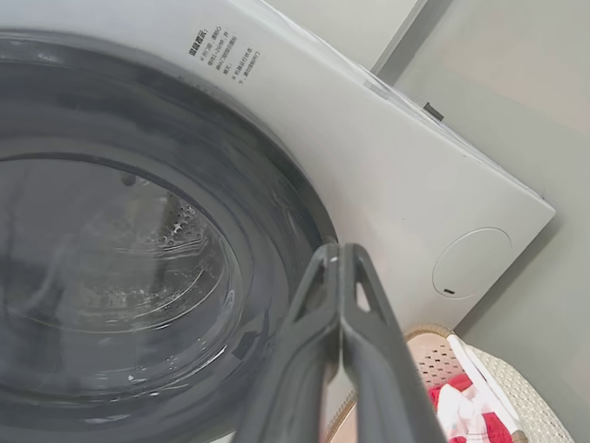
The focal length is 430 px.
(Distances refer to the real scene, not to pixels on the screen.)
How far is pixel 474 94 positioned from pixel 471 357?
58.2 centimetres

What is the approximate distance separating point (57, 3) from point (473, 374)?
0.455m

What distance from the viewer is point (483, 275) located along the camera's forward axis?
52.8 centimetres

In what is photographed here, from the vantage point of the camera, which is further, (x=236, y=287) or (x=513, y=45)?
(x=513, y=45)

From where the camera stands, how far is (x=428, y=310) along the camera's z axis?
53.8cm

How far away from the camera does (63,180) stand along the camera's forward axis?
1.365ft

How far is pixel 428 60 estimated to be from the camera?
1027mm

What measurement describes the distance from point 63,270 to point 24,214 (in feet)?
0.247

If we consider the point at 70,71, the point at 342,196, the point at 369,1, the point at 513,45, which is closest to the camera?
the point at 70,71

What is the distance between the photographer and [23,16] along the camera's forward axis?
12.93 inches

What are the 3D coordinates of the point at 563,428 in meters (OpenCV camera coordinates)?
(0.278, 0.216, 0.398)

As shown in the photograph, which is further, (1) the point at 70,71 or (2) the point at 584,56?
(2) the point at 584,56

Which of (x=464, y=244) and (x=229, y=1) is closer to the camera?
(x=229, y=1)

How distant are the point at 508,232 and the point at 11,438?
2.054 feet

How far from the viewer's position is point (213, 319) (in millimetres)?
504

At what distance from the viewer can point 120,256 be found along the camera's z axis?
19.00 inches

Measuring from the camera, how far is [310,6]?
93.3 centimetres

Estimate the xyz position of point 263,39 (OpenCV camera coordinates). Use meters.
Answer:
(-0.023, -0.144, 0.358)

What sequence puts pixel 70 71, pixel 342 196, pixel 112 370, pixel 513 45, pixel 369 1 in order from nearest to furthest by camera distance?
1. pixel 70 71
2. pixel 342 196
3. pixel 112 370
4. pixel 513 45
5. pixel 369 1

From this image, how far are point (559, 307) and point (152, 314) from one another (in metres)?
0.493

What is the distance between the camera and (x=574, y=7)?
659 mm

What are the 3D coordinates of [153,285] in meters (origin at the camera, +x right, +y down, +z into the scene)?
(-0.156, 0.073, 0.507)

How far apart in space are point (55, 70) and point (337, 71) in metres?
0.209
